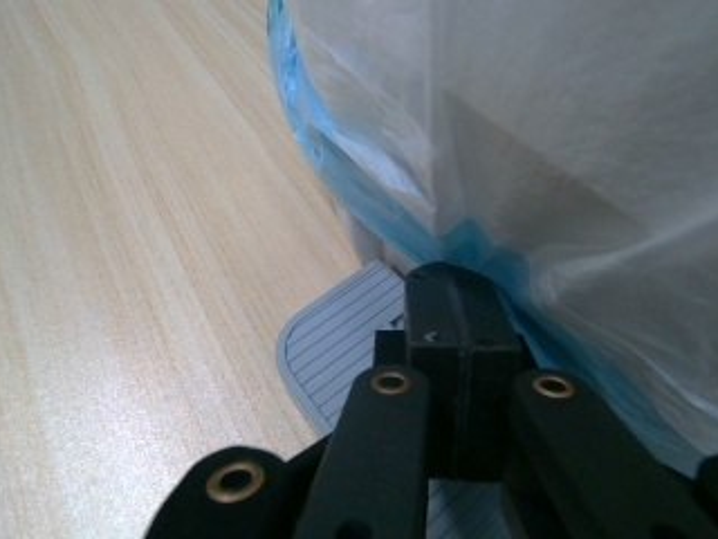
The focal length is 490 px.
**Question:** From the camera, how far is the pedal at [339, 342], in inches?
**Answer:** 4 inches

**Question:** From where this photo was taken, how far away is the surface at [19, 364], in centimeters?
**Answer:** 12 centimeters

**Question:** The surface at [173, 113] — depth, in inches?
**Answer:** 7 inches

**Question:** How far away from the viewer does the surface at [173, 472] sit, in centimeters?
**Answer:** 11 centimeters

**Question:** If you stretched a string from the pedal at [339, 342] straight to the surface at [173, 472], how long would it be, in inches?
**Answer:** 2 inches

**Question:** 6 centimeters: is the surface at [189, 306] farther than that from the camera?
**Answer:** yes

